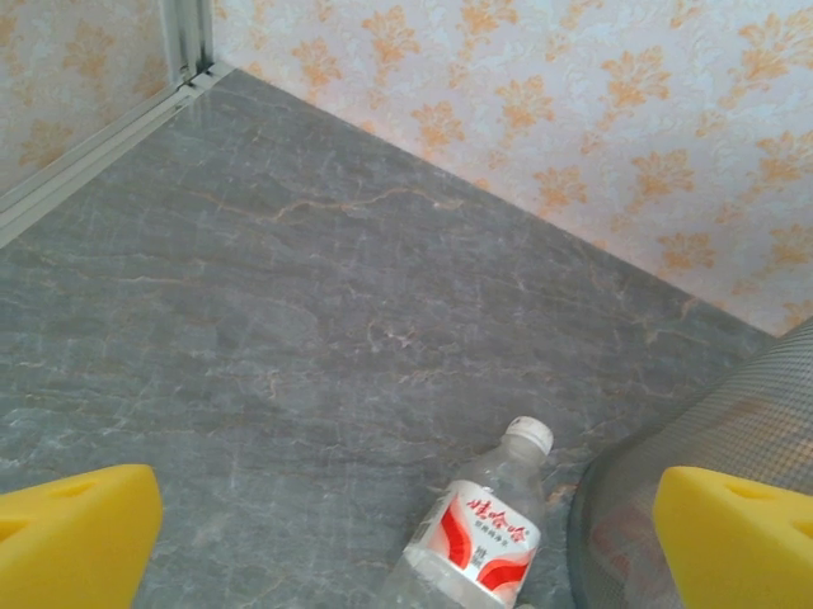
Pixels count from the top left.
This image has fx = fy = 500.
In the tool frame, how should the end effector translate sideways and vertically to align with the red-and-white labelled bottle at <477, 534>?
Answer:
right 40 millimetres; down 167 millimetres
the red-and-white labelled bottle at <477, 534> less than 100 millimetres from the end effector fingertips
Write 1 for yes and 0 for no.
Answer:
0
